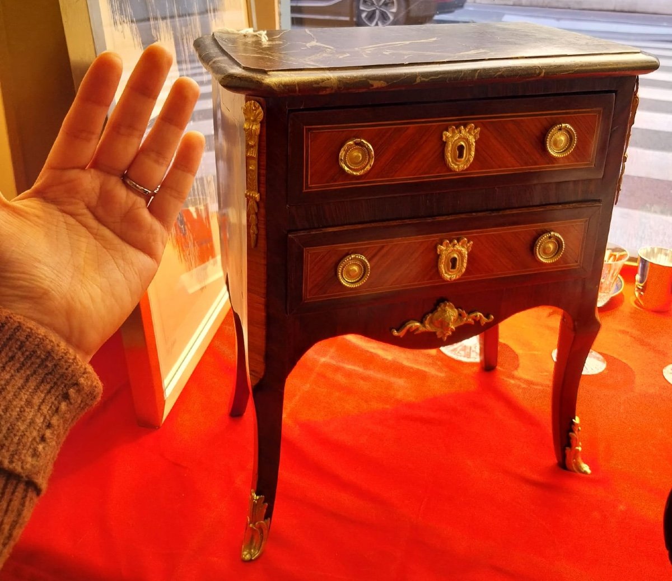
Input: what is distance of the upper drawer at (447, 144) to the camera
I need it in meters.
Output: 0.666
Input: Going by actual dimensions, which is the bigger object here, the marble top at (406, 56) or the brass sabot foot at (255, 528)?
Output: marble top
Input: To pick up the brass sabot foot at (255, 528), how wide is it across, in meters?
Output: 0.016
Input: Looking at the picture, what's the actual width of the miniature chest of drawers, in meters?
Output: 0.319
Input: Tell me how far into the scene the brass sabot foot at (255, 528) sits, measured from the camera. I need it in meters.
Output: 0.745
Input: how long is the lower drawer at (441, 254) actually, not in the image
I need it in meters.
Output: 0.209
